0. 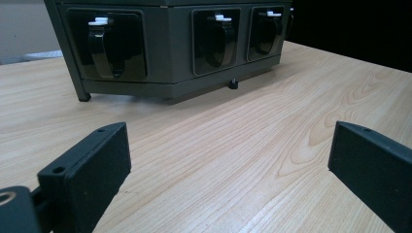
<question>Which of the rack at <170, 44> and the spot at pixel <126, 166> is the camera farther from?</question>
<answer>the rack at <170, 44></answer>
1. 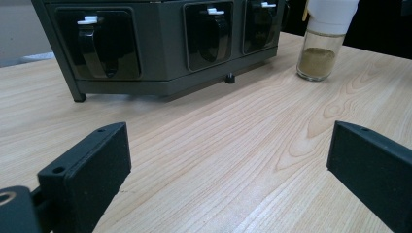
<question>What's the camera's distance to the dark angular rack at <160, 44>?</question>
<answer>approximately 9.6 inches</answer>
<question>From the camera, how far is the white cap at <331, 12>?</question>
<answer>approximately 12.0 inches</answer>
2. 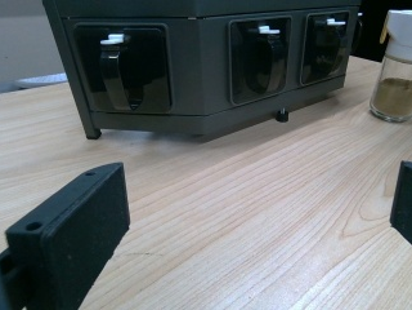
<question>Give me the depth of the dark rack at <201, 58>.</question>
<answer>approximately 10.1 inches</answer>
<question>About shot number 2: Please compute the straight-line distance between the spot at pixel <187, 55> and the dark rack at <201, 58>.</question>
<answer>approximately 0.5 inches</answer>
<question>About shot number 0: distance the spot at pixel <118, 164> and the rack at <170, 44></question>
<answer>approximately 7.6 inches</answer>
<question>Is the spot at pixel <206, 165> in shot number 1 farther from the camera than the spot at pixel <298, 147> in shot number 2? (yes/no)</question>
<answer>no</answer>
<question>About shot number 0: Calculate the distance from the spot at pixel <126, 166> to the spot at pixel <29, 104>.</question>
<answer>approximately 11.4 inches</answer>
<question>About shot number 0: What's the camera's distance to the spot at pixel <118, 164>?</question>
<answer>approximately 3.4 inches</answer>
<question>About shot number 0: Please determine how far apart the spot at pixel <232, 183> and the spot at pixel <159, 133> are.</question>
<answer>approximately 4.2 inches</answer>
